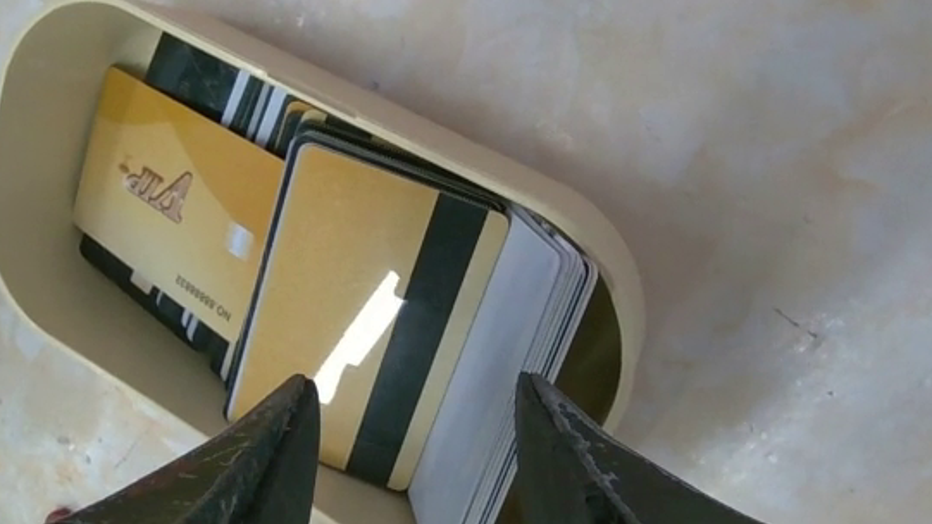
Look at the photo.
How far is the tan tray located at (99, 30) from where the fingertips are? Report lengths in centimeters. Just the number.
15
The yellow-gold card located at (180, 180): left or right of the hand?
left
Please tell me the depth of the yellow-gold card located at (180, 180) as seen from the camera. Report lengths in centimeters. Just the number.
22
